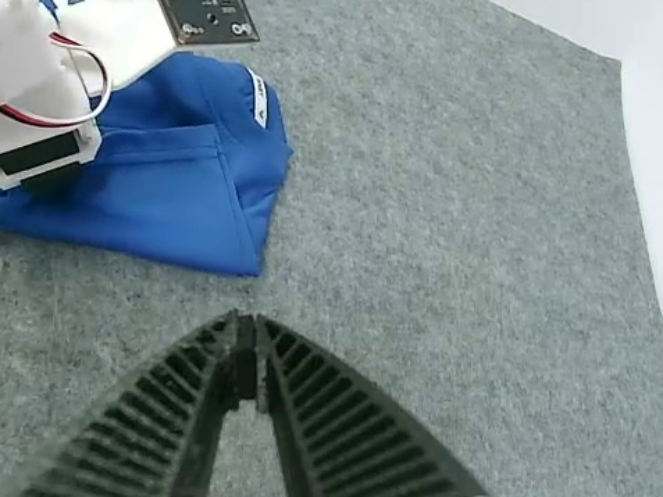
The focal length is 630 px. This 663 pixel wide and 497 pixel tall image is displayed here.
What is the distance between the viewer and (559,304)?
0.436m

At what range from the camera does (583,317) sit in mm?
440

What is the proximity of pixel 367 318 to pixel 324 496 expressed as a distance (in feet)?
0.943

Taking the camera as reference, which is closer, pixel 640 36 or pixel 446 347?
pixel 446 347

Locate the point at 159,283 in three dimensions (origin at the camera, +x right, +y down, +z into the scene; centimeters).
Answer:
(-9.2, 1.9, 33.1)

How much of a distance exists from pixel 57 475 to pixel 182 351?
3.6 centimetres

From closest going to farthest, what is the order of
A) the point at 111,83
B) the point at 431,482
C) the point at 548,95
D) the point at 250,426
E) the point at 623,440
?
the point at 431,482, the point at 111,83, the point at 250,426, the point at 623,440, the point at 548,95

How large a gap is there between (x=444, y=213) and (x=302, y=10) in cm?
17.8

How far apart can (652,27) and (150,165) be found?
1.598 ft

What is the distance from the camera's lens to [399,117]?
0.448 m

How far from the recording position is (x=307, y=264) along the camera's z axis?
1.220ft

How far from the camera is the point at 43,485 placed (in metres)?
0.082

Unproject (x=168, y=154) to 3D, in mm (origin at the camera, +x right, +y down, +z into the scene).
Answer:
(-93, -54, 356)

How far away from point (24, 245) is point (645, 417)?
39.3 cm

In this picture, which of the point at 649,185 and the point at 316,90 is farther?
the point at 649,185

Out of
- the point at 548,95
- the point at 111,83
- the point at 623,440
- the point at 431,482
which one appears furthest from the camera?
the point at 548,95

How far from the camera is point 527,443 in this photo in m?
0.383

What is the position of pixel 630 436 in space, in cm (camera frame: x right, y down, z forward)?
(19.0, 12.0, 41.6)

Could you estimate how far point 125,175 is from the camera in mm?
340

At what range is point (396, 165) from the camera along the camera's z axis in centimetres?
42.9

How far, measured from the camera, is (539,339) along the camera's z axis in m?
0.417

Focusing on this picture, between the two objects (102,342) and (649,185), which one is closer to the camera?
(102,342)

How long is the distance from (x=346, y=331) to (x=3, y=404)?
18.0 centimetres
